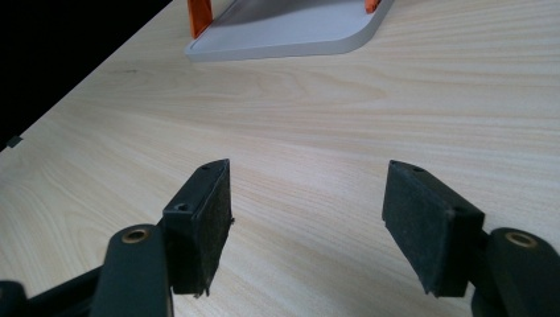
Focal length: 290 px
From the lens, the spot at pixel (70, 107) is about 471 mm away.
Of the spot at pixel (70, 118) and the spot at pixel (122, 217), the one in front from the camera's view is the spot at pixel (122, 217).
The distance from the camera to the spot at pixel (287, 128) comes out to 195 mm.
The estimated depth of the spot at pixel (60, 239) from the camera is 235 mm.
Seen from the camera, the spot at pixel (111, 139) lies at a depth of 317 mm.
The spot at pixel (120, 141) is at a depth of 300 mm.
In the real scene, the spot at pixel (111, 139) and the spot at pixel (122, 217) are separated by 137 mm, point to point.
